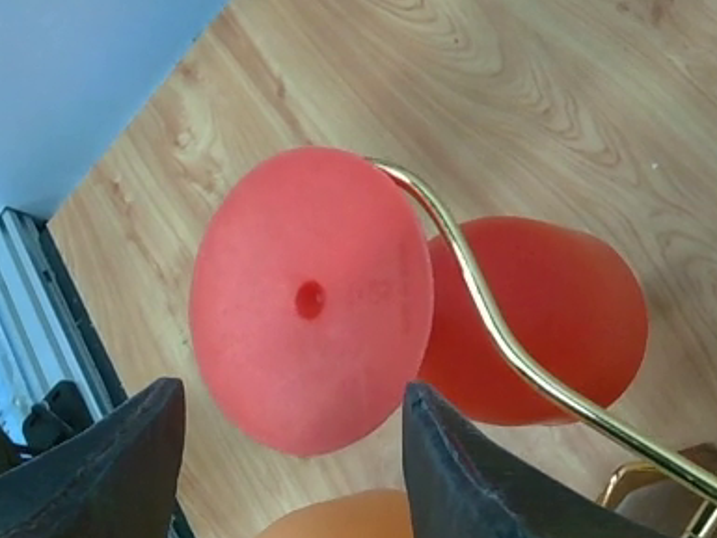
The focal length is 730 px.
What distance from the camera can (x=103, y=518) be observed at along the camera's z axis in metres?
0.092

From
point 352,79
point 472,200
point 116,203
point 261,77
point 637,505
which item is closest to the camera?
point 637,505

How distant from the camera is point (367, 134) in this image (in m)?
0.519

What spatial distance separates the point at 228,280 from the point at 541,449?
0.281 meters

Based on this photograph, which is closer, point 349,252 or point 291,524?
point 349,252

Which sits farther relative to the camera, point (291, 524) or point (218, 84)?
point (218, 84)

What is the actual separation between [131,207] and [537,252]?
0.463 m

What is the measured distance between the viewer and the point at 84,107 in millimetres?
686

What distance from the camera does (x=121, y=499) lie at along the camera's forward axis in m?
0.101

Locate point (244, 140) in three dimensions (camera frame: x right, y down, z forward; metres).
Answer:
(-0.090, -0.101, 0.576)

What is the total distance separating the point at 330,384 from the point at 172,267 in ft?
1.456

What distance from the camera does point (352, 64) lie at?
1.765 feet

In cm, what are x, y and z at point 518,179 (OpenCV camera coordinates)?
(9.9, -5.5, 45.6)

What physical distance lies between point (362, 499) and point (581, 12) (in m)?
0.328

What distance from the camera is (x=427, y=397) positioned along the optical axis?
133 millimetres

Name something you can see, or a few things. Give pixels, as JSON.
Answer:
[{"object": "red wine glass", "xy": [310, 300]}]

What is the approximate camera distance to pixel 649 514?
37.7 centimetres

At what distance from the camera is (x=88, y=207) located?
0.657m
